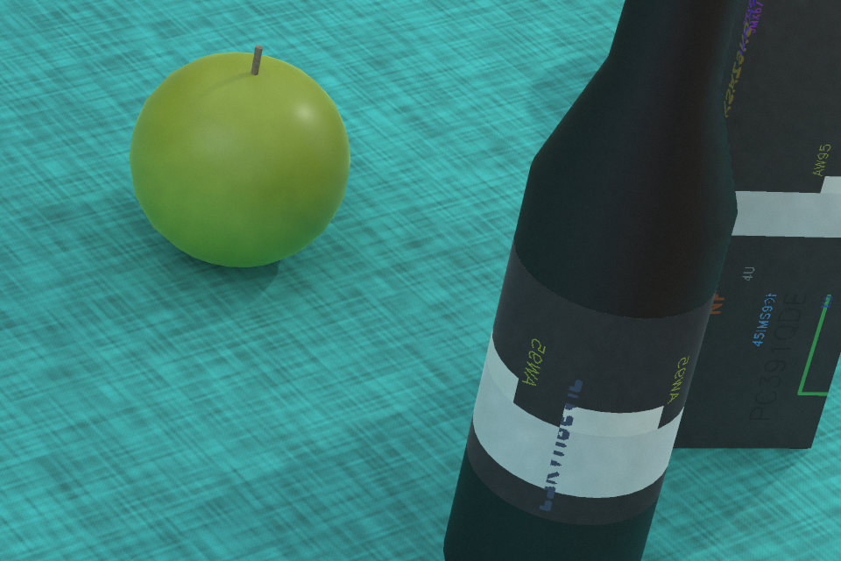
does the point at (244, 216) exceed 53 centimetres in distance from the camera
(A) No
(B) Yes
B
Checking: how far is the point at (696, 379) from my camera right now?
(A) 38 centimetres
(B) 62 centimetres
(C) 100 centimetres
C
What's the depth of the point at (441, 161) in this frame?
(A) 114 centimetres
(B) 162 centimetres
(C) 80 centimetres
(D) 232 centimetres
A
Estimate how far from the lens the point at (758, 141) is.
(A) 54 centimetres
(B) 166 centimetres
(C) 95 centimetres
C
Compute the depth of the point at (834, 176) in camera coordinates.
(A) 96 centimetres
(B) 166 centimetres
A
